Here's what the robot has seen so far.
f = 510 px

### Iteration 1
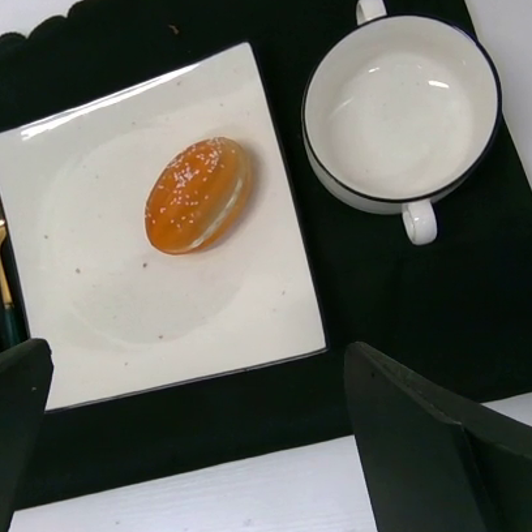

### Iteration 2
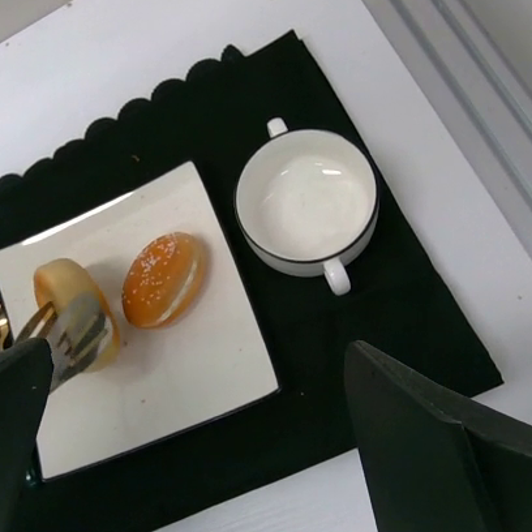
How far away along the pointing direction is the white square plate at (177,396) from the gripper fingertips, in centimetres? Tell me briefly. 11.6 cm more.
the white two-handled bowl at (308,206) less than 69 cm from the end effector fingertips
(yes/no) Yes
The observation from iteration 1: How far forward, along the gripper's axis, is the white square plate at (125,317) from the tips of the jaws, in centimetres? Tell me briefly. I'd say 13.8 cm.

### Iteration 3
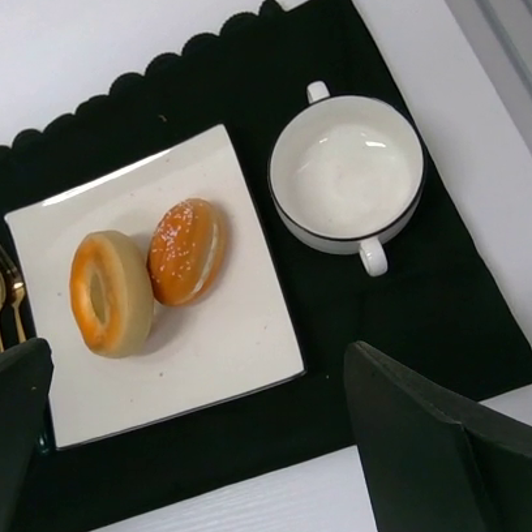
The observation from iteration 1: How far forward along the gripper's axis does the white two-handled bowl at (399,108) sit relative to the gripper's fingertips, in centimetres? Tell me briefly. Around 21.6 cm to go.
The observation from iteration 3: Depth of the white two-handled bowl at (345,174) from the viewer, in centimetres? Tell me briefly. That's 39.5 cm.
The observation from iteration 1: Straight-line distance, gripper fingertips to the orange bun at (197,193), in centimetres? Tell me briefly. I'd put it at 18.1 cm.
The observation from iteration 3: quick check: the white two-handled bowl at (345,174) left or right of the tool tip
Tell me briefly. From what I can see, right.
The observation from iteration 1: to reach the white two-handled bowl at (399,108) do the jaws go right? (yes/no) Yes
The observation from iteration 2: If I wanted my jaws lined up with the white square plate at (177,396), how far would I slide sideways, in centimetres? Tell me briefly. Should be 2.5 cm left.
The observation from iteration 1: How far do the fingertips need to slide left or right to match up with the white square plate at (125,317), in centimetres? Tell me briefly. About 5.9 cm left, I think.
